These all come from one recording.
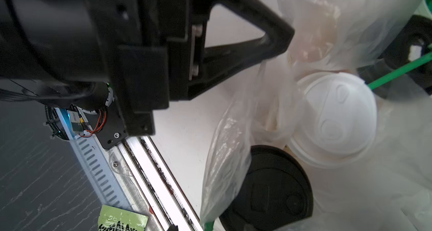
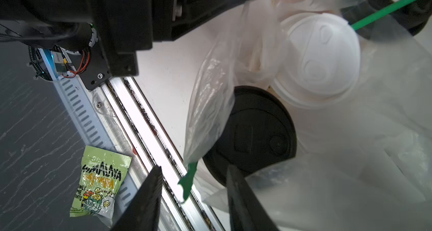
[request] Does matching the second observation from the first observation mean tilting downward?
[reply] Yes.
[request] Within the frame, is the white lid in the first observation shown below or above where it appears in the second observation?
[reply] Below.
